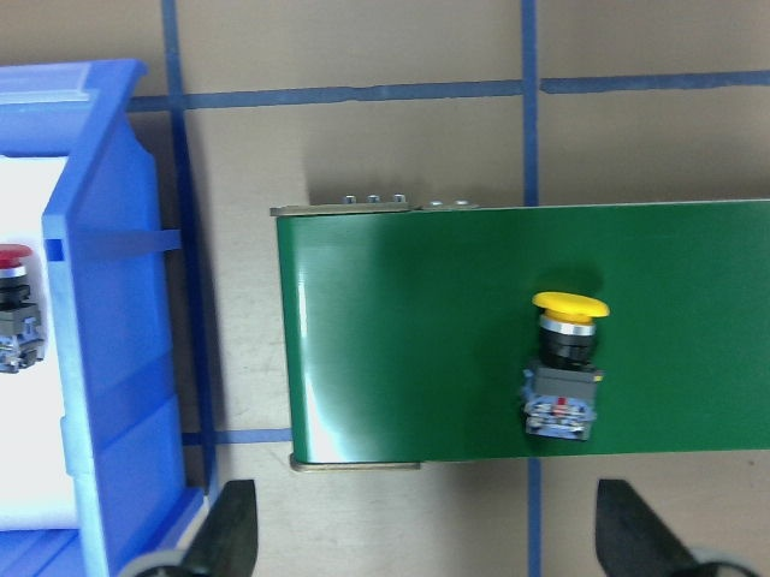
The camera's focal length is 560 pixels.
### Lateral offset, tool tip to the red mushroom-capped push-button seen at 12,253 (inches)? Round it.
Roughly 10 in to the left.

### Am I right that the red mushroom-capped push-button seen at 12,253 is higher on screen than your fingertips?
Yes.

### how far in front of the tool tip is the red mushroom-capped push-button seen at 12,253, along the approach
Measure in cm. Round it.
About 19 cm along the axis.

